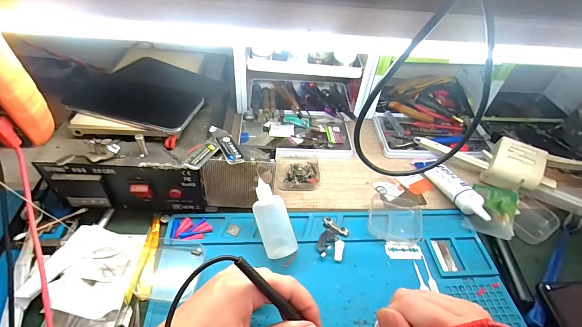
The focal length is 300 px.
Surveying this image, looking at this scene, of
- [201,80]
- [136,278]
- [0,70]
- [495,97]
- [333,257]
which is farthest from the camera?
[495,97]

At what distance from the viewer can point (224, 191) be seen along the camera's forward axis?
0.36 metres

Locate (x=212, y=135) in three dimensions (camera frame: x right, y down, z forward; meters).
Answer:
(-0.090, -0.032, 0.346)

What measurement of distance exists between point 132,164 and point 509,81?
855 millimetres

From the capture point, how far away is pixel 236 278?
221 millimetres

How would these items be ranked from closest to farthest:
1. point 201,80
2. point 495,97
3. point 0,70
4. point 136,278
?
point 0,70, point 136,278, point 201,80, point 495,97

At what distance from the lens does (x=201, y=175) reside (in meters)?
0.34

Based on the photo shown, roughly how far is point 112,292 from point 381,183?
356 millimetres

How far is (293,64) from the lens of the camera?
48.5cm

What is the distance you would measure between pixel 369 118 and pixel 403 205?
192 millimetres

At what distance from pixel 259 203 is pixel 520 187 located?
0.36 metres

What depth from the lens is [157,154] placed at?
0.32 m

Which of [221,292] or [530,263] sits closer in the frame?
[221,292]

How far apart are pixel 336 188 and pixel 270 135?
5.52 inches

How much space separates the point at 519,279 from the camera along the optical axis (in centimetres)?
33.2

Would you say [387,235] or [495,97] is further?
[495,97]

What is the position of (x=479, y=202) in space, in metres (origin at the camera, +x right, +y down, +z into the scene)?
(0.238, 0.049, 0.382)

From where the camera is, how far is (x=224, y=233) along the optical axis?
356 millimetres

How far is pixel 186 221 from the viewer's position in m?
0.36

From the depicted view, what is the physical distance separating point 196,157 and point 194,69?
165 millimetres

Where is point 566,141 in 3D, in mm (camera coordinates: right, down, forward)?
(462, -37, 507)

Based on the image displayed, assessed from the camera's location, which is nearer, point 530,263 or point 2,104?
point 2,104

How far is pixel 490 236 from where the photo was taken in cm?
37.3
